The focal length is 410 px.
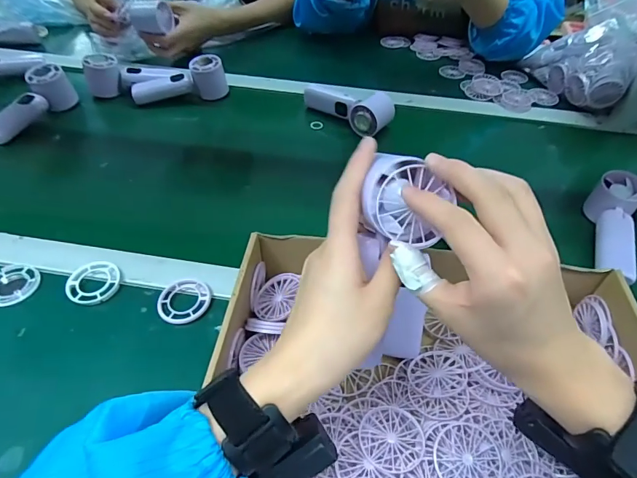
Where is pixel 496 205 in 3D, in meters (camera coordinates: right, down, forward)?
(0.098, -0.019, 0.221)

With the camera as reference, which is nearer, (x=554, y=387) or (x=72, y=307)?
(x=554, y=387)

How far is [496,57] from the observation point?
783 mm

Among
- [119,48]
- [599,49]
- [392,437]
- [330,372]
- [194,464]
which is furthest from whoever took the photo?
[119,48]

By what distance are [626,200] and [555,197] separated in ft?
1.190

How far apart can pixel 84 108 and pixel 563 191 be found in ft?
3.051

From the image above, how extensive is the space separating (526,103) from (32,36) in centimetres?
99.0

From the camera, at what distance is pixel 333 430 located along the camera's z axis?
1.088ft

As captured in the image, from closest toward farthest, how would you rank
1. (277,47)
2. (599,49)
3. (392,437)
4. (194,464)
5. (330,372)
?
(194,464), (330,372), (392,437), (599,49), (277,47)

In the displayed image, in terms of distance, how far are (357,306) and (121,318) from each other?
0.295 meters

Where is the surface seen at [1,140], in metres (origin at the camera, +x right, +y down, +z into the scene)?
(-0.484, -0.150, 0.660)

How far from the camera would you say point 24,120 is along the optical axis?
2.239 feet

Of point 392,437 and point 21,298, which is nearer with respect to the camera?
point 392,437

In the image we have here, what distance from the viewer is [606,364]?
9.05 inches

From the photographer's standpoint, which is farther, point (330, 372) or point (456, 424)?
point (456, 424)

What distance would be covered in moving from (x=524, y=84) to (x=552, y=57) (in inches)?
2.48

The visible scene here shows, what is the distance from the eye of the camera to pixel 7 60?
794 millimetres

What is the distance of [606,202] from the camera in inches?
19.71

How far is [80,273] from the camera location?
0.467 metres

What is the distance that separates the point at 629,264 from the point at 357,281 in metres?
0.384

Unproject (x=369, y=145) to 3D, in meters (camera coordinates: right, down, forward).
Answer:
(0.034, -0.061, 0.268)

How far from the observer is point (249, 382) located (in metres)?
0.240

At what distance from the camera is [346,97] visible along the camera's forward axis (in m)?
0.673
